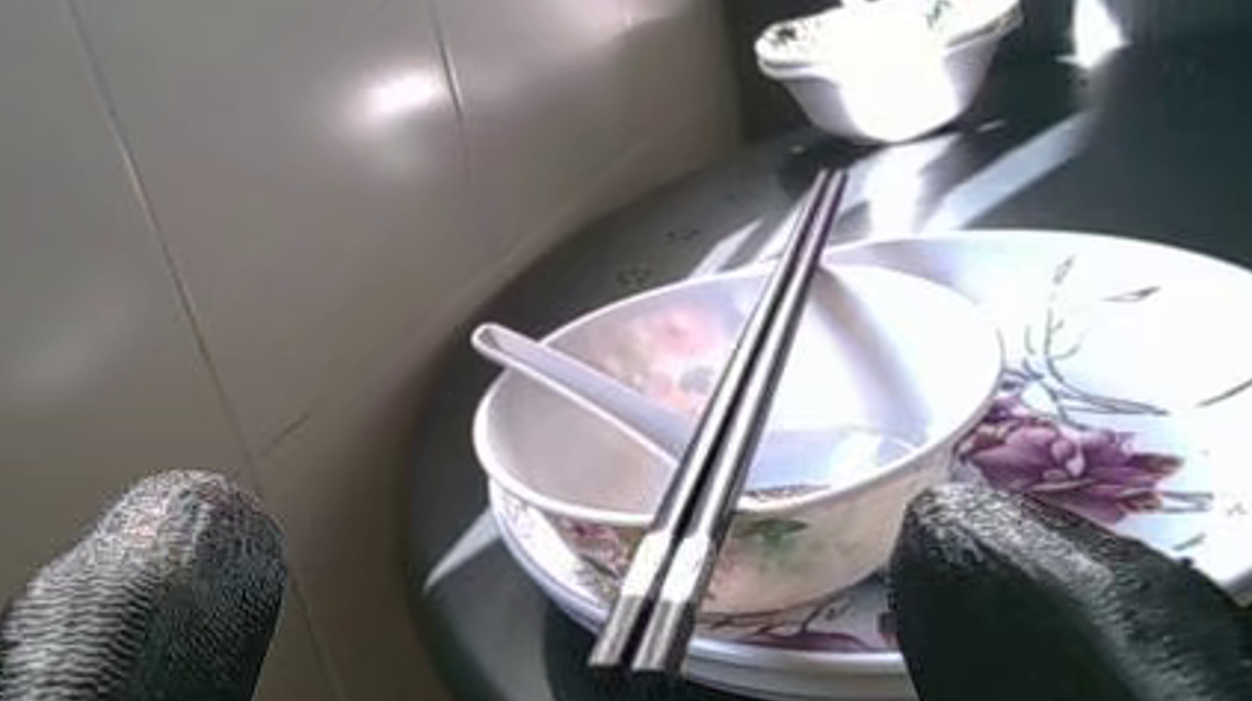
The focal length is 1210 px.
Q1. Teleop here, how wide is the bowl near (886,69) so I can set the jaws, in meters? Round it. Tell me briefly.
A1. To grasp the bowl near (886,69), the gripper must open about 0.11 meters.

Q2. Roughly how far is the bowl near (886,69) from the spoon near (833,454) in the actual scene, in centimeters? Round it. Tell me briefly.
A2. The Euclidean distance from the bowl near (886,69) to the spoon near (833,454) measures 35 centimeters.

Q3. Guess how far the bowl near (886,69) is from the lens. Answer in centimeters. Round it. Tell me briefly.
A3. The bowl near (886,69) lies at roughly 62 centimeters from the camera.

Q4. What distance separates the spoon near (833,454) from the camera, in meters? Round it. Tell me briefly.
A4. Seen from the camera, the spoon near (833,454) lies at a depth of 0.34 meters.

